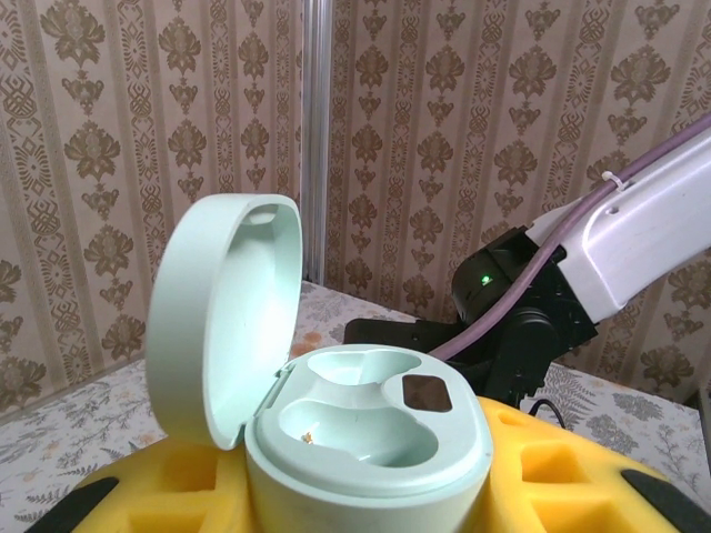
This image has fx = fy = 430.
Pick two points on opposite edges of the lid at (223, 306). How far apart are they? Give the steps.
Actual size: about 3.9 cm
Edges: (200, 443), (243, 194)
Size in the image = sqrt((243 - 200)^2 + (443 - 194)^2) = 253 px
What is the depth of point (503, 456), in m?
0.068
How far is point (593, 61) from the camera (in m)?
0.604
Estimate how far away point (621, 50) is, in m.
0.584
